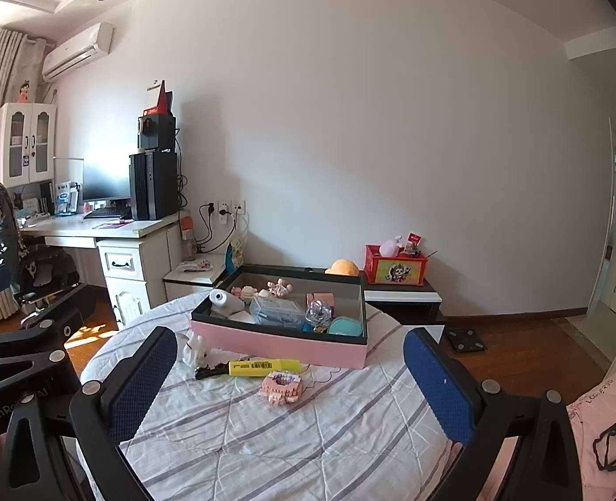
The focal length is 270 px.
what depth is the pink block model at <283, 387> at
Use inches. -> 12 inches.
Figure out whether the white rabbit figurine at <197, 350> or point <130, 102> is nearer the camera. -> The white rabbit figurine at <197, 350>.
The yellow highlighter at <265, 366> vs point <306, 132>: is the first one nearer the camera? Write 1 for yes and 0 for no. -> 1
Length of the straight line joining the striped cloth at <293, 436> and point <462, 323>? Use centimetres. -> 192 centimetres.
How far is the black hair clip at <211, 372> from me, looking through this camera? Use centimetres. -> 34 centimetres.
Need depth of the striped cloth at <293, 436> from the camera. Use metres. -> 0.26 metres.
